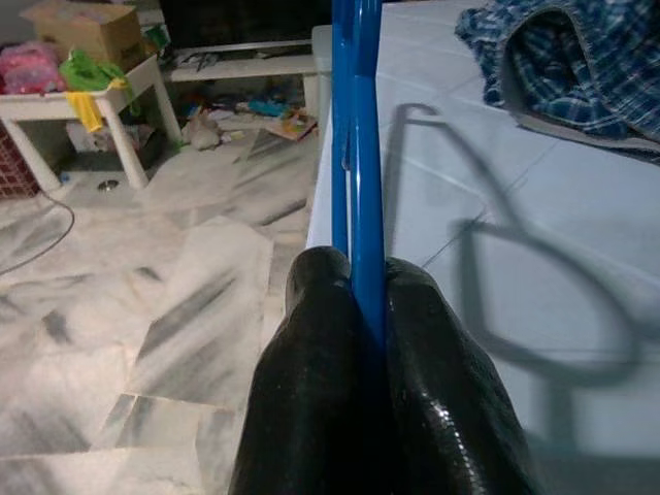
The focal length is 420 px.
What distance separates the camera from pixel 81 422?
92.8cm

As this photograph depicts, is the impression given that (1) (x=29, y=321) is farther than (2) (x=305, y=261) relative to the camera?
Yes

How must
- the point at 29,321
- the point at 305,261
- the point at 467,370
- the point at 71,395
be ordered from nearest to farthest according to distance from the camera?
the point at 467,370 → the point at 305,261 → the point at 71,395 → the point at 29,321

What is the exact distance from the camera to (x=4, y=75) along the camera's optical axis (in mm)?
1436

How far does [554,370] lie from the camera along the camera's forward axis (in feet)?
0.480

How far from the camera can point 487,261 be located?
0.631 feet

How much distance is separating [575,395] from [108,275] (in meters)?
1.388

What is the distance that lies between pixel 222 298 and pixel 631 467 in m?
1.133

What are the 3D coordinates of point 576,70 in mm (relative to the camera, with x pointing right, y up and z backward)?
(153, 110, -256)

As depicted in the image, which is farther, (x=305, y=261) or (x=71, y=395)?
(x=71, y=395)

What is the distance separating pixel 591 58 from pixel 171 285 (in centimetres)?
120.1

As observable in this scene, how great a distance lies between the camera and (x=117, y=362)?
104.2 centimetres

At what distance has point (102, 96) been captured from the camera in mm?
1445

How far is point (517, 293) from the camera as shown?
17.6 centimetres

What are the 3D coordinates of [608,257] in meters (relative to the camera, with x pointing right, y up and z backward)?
(0.128, -0.004, -0.189)

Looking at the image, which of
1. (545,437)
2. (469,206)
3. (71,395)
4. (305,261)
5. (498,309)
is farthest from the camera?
(71,395)

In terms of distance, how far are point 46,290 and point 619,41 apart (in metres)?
1.479

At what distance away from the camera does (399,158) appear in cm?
27.4

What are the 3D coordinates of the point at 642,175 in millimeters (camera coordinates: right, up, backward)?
(183, 42, -241)

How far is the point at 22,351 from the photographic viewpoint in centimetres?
109.5

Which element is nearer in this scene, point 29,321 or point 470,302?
point 470,302

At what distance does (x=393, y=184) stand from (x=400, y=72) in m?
0.219

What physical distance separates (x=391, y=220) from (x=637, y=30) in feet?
0.609
